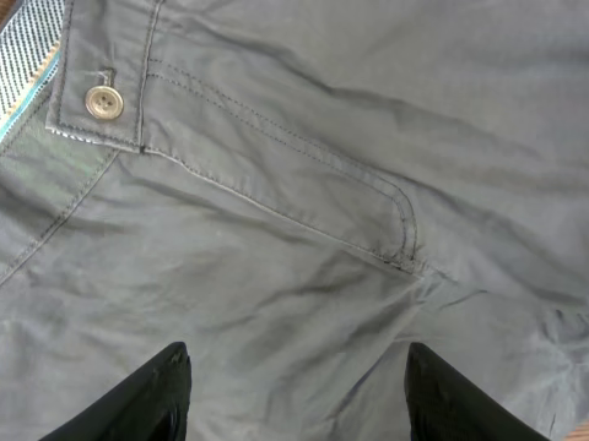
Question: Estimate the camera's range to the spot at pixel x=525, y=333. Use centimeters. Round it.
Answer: approximately 32 cm

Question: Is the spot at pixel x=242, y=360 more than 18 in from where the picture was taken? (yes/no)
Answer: no

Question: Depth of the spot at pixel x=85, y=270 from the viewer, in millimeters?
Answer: approximately 198 mm

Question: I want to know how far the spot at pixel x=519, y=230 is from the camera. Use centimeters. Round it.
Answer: approximately 30 cm

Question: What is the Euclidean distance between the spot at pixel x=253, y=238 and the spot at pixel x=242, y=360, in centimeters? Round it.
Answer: approximately 7 cm

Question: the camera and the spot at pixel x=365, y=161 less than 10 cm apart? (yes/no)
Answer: no

